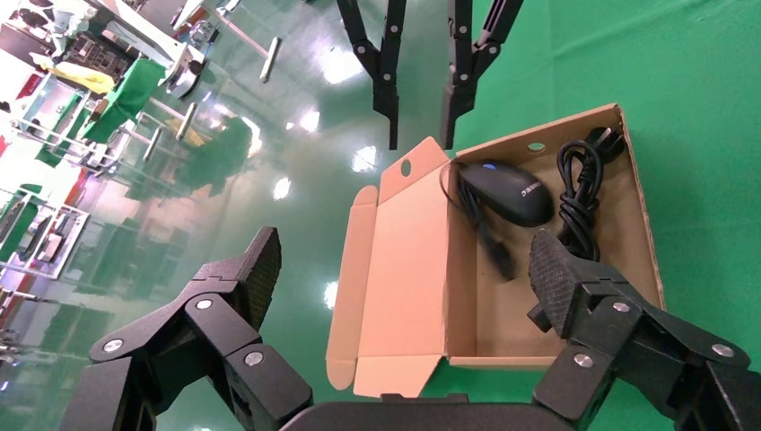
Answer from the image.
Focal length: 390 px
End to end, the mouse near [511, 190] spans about 0.111 meters.
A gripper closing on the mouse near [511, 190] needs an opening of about 0.054 meters.
